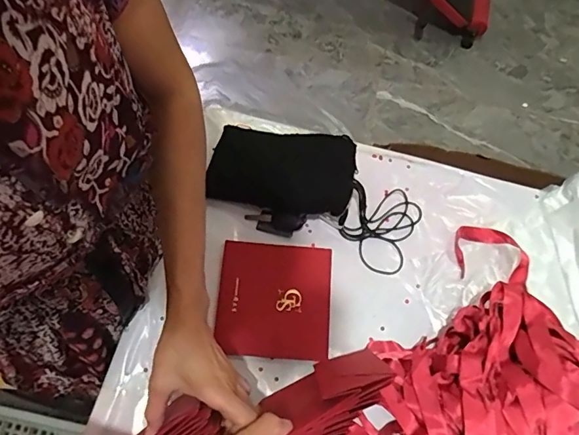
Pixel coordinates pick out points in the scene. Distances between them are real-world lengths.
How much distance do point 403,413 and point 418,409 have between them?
0.018 meters

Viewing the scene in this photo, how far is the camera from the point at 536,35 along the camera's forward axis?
66.69 inches

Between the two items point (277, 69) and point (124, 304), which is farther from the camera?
point (277, 69)

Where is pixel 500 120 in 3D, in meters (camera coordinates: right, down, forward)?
(0.752, -0.346, 1.586)

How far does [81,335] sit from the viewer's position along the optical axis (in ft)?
1.574

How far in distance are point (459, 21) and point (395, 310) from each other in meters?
1.402

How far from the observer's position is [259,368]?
53.4 centimetres

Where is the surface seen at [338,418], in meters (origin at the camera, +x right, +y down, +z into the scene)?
(0.043, 0.177, 0.392)

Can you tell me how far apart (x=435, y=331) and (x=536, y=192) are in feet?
0.818

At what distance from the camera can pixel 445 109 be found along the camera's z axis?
1.616m

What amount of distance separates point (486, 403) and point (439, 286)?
154 mm

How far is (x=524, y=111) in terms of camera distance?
158.7 centimetres

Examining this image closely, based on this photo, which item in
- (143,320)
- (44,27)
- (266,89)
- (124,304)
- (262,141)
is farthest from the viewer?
(266,89)

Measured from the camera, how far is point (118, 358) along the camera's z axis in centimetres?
53.0

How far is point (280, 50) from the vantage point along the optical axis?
1.663 metres

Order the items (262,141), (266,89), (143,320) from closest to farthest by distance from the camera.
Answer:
(143,320) < (262,141) < (266,89)

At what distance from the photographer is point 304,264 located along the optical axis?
1.859 feet

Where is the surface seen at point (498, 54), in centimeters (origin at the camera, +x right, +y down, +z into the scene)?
(79.7, -62.0, 169.7)

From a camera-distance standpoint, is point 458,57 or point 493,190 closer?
point 493,190

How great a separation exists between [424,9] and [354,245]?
1408 mm

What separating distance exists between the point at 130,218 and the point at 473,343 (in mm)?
396

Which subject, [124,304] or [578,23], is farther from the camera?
[578,23]

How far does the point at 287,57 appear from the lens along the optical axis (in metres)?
1.633
